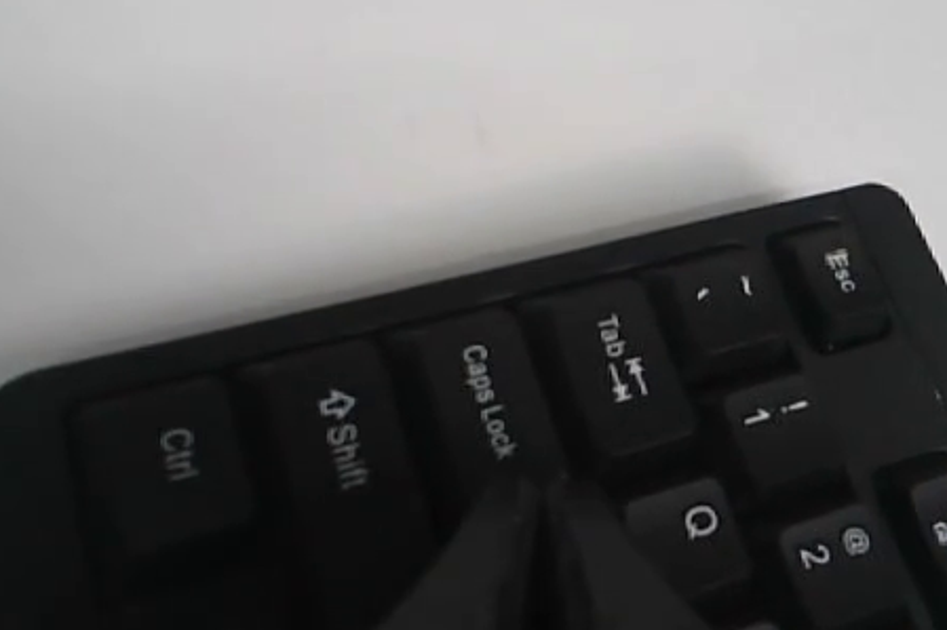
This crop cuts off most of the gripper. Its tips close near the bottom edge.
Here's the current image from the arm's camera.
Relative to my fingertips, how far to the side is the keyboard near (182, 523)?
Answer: Roughly 1.6 in left.
